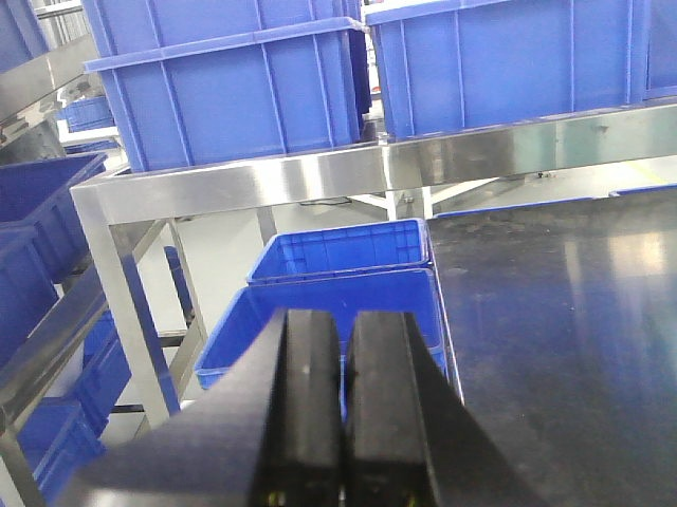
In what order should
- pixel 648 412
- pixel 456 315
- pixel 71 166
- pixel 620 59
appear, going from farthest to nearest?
pixel 71 166, pixel 620 59, pixel 456 315, pixel 648 412

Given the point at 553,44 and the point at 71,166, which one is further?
the point at 71,166

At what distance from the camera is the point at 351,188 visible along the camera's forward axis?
65.7 centimetres

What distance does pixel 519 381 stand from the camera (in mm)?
347

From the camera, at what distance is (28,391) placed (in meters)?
0.88

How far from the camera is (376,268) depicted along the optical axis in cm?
114.2

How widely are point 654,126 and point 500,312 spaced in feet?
1.10

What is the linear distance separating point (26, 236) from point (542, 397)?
986 millimetres

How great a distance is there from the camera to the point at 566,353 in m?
0.37

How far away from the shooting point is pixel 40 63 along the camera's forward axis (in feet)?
3.28

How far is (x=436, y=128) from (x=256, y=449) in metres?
0.65

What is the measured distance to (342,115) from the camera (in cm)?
67.7

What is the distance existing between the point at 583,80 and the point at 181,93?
50.5 cm

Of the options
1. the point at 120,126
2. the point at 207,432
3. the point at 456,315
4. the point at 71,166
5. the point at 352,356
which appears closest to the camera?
the point at 207,432

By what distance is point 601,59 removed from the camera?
636 millimetres

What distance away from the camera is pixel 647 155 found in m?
0.61

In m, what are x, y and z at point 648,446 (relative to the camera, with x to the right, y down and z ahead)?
(0.173, 0.116, 0.283)

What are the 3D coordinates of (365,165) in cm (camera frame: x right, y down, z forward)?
(4.7, -8.1, 64.4)

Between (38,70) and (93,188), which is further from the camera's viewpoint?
(38,70)

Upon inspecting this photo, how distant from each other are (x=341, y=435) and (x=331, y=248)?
1346 mm

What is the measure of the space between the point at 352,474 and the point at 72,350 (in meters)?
1.06

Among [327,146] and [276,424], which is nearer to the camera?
[276,424]

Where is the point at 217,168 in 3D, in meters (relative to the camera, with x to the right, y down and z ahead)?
(-0.139, -0.079, 0.659)
